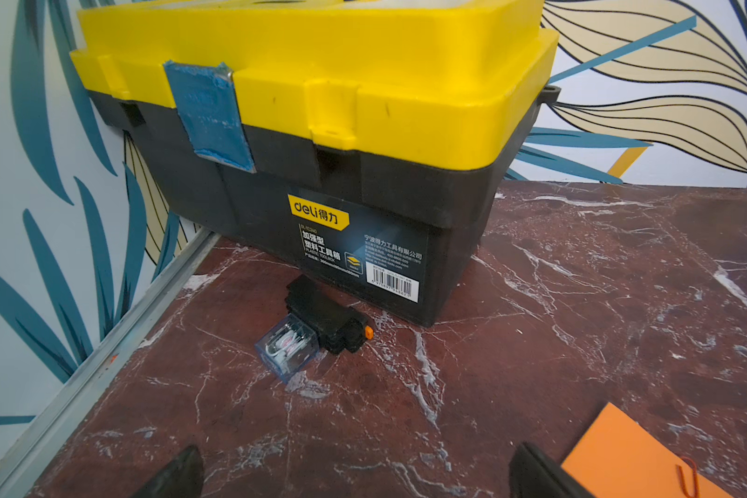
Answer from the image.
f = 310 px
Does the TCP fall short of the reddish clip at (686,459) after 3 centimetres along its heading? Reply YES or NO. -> YES
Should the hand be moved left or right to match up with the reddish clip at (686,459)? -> I'm going with right.
